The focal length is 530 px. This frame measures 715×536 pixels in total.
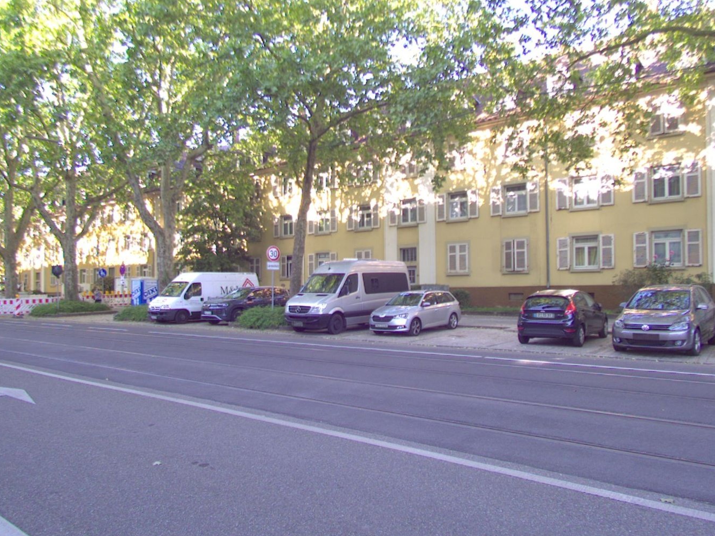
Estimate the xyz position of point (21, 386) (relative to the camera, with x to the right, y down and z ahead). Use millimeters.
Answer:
(-5236, 1802, 8209)

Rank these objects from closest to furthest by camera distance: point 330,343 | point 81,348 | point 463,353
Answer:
point 463,353 < point 81,348 < point 330,343

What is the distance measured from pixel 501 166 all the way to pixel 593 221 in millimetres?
5636

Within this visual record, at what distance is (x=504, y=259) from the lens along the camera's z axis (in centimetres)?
2858

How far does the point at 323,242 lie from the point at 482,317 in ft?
48.7

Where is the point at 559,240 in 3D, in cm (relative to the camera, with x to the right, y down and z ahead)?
(1008, -131, 2687)

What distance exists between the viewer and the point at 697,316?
483 inches

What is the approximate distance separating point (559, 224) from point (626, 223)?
3046 mm

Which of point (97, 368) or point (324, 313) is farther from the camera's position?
point (324, 313)

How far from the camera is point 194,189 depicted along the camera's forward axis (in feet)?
131

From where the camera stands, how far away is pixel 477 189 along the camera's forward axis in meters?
29.7

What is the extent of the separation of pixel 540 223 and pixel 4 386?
2467cm

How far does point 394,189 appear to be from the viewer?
32972 millimetres

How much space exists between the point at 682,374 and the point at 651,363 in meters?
2.20

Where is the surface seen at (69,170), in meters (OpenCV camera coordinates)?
(-18.62, -6.15, 34.36)

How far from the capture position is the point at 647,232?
24465 mm

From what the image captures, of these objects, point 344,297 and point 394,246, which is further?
point 394,246

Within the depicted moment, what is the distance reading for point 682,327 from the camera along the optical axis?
39.1ft

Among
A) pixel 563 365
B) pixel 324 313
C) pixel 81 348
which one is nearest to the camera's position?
pixel 563 365

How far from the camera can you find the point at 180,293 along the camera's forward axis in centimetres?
2619

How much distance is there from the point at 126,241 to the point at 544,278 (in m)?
40.7

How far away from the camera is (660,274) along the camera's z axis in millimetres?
23852

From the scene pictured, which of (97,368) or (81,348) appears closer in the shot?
(97,368)
